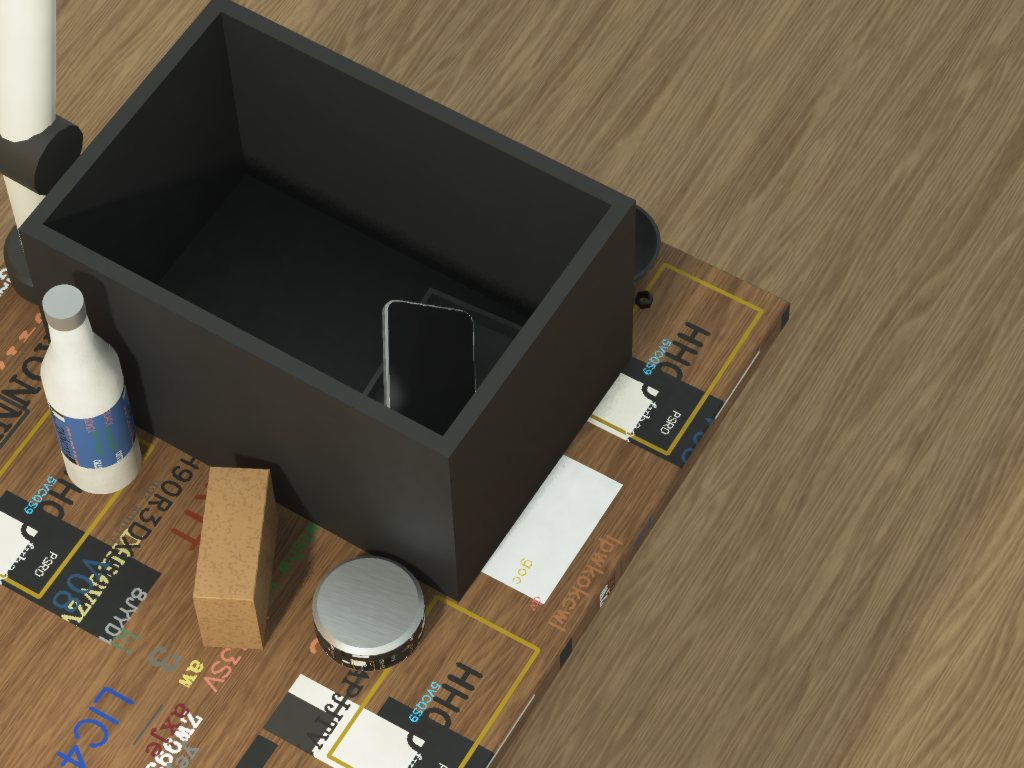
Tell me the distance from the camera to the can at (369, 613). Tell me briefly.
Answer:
Estimated at 2.38 meters.
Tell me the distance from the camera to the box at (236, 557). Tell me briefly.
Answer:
Estimated at 2.35 meters.
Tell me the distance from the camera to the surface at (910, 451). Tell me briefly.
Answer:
Estimated at 3.46 meters.
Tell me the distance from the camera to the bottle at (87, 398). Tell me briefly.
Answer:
Estimated at 2.36 meters.
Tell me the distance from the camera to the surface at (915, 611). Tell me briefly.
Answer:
Estimated at 3.35 meters.
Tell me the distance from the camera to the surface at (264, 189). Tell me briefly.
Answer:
Estimated at 2.62 meters.
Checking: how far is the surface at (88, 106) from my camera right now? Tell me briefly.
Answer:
3.73 meters from the camera.
